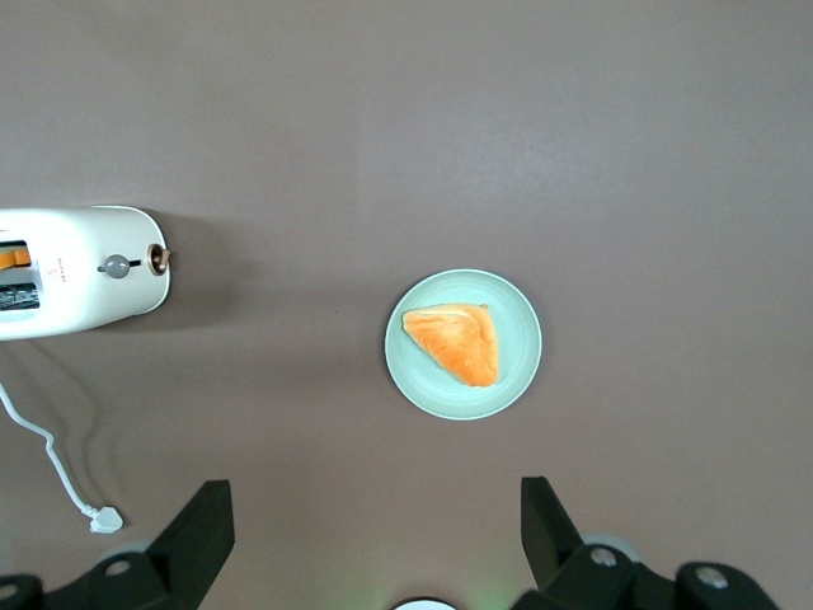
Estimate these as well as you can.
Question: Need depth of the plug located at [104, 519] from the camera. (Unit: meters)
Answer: Depth: 0.682 m.

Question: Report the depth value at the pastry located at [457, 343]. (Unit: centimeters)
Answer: That's 60.9 cm.

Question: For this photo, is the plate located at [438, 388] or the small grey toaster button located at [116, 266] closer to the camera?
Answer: The small grey toaster button is the nearer one.

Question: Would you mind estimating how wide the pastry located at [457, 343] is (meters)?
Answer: 0.102 m

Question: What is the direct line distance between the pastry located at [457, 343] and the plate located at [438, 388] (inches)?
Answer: That's roughly 3.0 in.

